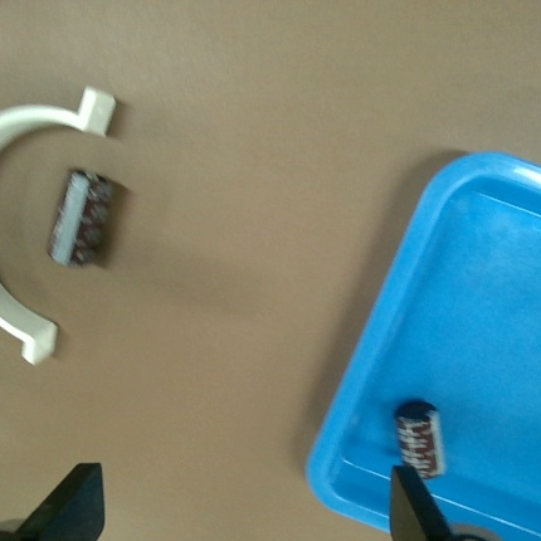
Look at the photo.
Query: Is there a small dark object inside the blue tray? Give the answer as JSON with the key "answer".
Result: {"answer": "yes"}
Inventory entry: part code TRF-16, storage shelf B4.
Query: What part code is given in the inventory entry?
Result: The part code is TRF-16.
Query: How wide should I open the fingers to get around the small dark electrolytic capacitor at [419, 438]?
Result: roughly 1.1 inches
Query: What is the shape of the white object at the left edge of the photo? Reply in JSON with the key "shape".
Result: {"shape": "curved"}
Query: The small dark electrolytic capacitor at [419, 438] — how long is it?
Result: roughly 2.1 inches
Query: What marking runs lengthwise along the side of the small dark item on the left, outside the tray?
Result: It has a pale grey stripe running along its side.
